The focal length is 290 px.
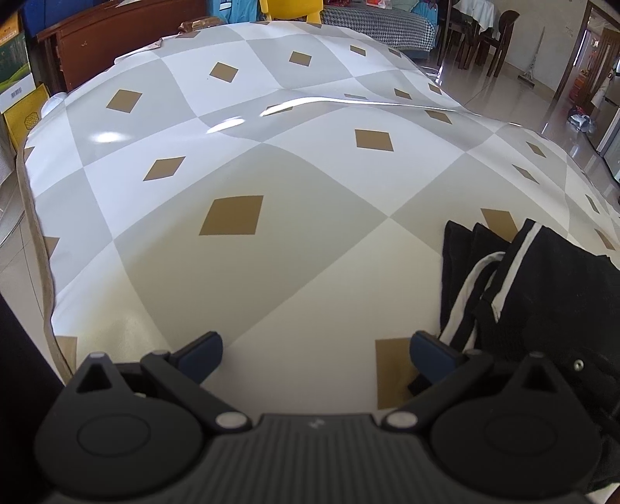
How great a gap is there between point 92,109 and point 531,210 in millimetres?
620

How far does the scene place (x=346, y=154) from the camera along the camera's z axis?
285 mm

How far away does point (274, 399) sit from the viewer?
14.5 centimetres

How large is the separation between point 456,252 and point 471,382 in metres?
0.16

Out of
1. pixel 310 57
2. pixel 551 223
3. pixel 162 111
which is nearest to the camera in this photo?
pixel 551 223

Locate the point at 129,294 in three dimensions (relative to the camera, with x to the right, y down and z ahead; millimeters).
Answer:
(-133, 20, 174)

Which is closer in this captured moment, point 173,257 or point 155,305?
point 155,305

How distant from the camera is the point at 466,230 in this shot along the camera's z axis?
224 millimetres

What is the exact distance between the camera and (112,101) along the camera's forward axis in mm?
306

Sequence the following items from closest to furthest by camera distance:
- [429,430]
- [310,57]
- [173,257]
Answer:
1. [429,430]
2. [173,257]
3. [310,57]

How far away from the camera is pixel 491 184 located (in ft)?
0.94

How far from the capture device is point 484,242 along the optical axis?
0.21 metres

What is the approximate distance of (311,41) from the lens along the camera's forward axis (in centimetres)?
53.5

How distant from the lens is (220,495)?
0.04 metres

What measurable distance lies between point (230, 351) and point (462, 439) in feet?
0.45

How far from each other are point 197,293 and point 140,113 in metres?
0.34

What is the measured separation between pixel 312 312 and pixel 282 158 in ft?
0.55

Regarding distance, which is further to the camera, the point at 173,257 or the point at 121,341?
the point at 173,257

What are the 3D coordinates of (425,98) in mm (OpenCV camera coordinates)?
(285, -440, 624)

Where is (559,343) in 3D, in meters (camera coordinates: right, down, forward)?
(0.187, 0.059, 0.157)

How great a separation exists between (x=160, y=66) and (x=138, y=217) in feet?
1.09

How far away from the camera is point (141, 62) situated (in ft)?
1.14

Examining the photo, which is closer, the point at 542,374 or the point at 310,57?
the point at 542,374
